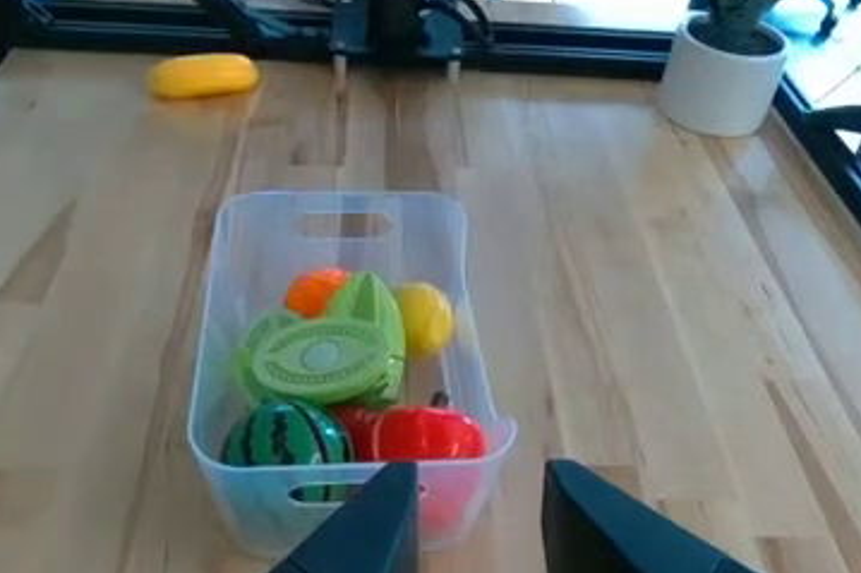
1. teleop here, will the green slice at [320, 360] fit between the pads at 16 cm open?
Yes.
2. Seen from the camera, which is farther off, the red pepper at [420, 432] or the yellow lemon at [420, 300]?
yellow lemon
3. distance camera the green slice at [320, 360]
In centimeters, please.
37.9
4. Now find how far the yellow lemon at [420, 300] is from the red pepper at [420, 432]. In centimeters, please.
8.3
